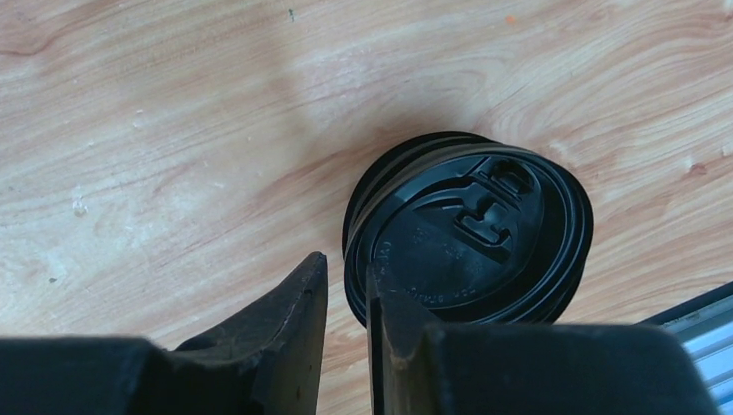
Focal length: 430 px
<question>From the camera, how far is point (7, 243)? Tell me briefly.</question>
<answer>Point (7, 243) appears at a camera distance of 18.0 centimetres.</answer>
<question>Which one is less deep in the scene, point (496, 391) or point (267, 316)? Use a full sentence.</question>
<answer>Of point (267, 316) and point (496, 391), the one nearer the lens is point (496, 391).</answer>
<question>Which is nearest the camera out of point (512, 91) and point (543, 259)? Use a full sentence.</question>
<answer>Of point (512, 91) and point (543, 259), nearest the camera position is point (543, 259).</answer>
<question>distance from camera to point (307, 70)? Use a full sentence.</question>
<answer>From the look of it, point (307, 70) is 18.1 centimetres from the camera.</answer>
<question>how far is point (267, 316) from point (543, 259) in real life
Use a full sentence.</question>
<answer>A string stretched from point (543, 259) to point (267, 316) would measure 11.9 centimetres.</answer>
